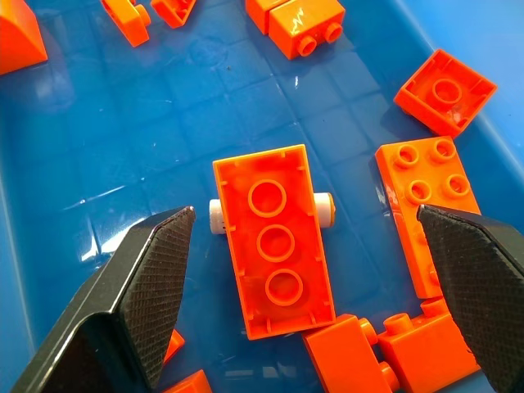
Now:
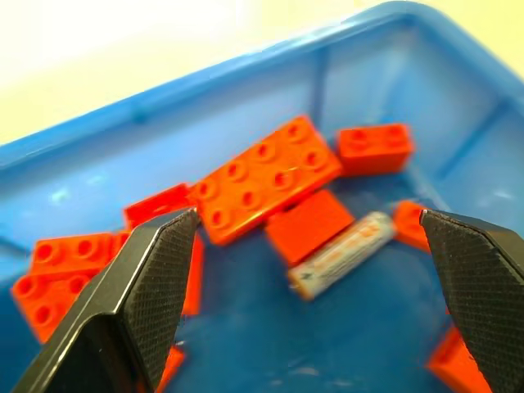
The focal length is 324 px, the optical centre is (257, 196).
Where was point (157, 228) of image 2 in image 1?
on the gripper
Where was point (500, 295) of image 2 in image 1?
on the gripper
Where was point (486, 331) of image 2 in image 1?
on the gripper
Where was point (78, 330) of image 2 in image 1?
on the gripper
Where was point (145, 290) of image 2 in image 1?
on the gripper
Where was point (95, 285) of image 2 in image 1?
on the gripper
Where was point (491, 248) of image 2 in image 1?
on the gripper
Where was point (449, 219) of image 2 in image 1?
on the gripper
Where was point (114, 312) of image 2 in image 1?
on the gripper
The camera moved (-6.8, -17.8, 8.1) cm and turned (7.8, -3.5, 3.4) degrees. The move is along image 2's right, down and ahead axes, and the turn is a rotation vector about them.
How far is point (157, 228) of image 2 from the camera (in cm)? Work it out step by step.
Match in image 1: it moves with the camera, so can't triangulate
Depth ≈ 7.6 cm
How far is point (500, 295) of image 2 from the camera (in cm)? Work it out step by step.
Match in image 1: it moves with the camera, so can't triangulate
Depth ≈ 6.5 cm
